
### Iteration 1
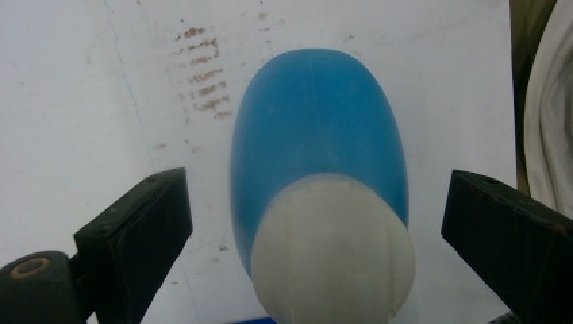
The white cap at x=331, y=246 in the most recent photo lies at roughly 5 cm from the camera.

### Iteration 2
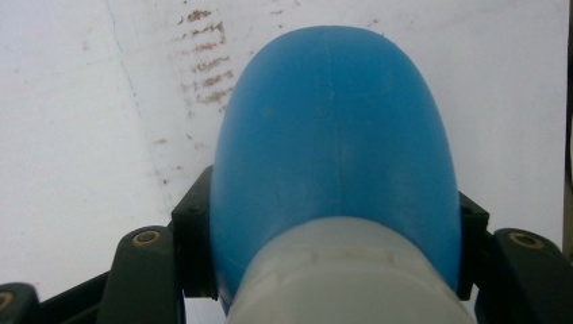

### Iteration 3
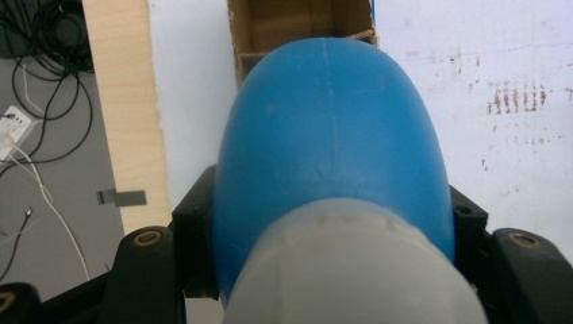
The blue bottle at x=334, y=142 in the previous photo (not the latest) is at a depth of 7 cm.
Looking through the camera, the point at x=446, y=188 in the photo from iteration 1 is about 25 cm away.
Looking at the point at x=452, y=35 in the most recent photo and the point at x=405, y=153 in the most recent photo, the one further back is the point at x=452, y=35 in the most recent photo.
